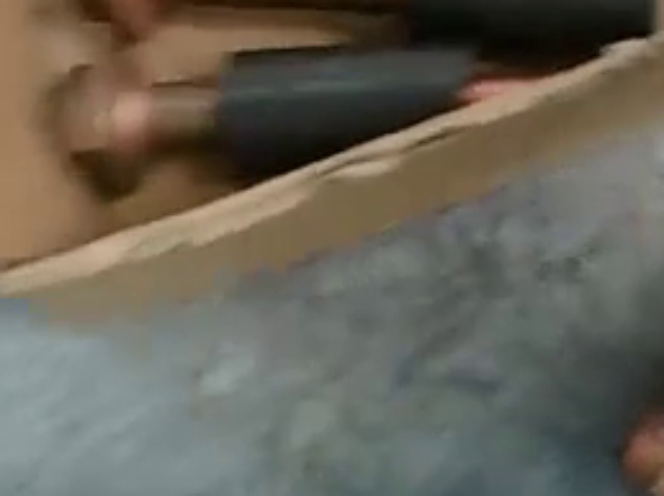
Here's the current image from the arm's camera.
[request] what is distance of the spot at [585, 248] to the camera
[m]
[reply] 0.184 metres
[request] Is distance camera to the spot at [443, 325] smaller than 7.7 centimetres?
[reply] no
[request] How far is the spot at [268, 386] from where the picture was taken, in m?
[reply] 0.186 metres
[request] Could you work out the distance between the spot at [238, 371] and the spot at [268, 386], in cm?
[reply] 0.6 centimetres
